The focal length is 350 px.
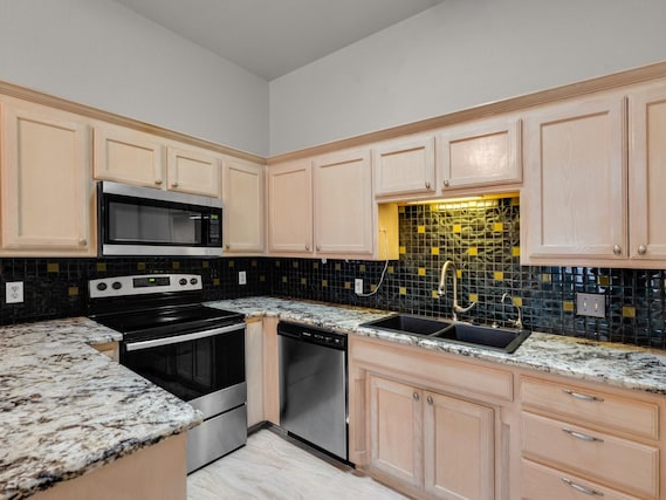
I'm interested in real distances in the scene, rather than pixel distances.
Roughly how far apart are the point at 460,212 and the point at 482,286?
0.50m

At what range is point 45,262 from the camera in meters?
2.15

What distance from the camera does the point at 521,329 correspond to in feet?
6.68

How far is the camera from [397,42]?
2.63 metres

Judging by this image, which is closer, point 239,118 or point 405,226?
point 405,226

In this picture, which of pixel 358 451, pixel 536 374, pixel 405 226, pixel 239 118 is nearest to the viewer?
pixel 536 374

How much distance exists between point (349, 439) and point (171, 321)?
4.32 feet

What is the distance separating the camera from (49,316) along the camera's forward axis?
7.05ft

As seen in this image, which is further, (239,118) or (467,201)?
(239,118)

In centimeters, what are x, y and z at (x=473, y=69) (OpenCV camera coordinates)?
(92, -118, 231)

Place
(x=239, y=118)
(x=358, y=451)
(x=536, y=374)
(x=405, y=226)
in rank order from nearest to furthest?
(x=536, y=374), (x=358, y=451), (x=405, y=226), (x=239, y=118)

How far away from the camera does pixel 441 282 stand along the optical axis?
6.98 ft

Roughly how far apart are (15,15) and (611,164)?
3.24 m

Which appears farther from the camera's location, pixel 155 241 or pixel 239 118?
pixel 239 118

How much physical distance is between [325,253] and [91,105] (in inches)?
69.7

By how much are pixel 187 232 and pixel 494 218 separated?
2.04 m

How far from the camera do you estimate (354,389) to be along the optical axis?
2135 millimetres

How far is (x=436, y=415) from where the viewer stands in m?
1.82

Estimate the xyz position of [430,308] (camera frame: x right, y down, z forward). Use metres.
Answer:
(0.68, 0.41, 2.45)

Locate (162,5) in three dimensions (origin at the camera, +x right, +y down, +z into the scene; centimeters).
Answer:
(-118, -168, 242)

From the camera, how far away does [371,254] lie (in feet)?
7.98

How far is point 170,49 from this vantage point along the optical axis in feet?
8.89

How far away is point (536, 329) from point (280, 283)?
2.20m
